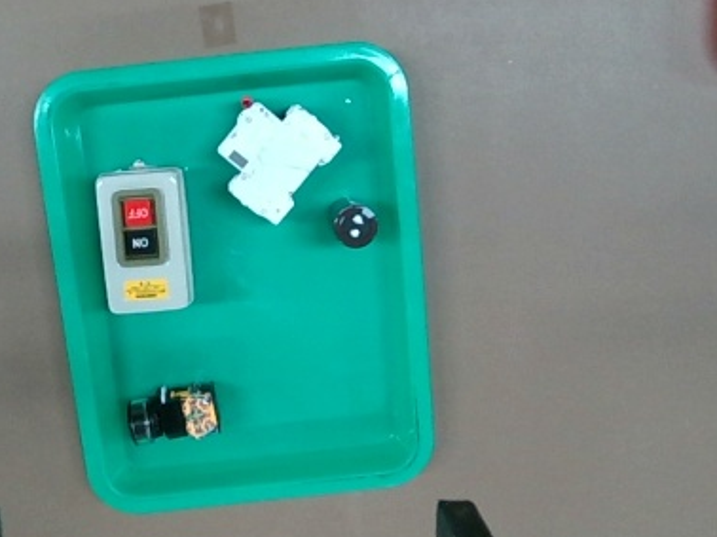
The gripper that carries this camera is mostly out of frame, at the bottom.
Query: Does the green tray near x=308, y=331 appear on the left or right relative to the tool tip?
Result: That's right.
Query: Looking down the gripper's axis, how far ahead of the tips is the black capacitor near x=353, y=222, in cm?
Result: Looks like 34.6cm.
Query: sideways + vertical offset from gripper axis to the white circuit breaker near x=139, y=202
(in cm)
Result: Just 7.9cm left and 5.8cm up.
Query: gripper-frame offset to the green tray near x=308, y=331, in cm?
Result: You'd move 3.9cm right, 4.4cm down and 40.2cm forward.
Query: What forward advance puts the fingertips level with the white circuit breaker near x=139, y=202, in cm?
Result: Something like 34.1cm.
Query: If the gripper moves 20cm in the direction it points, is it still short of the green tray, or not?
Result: yes
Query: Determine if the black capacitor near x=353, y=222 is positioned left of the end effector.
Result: no
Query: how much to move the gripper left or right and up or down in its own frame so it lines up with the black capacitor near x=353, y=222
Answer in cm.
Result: Shift 6.7cm right and 4.4cm up.
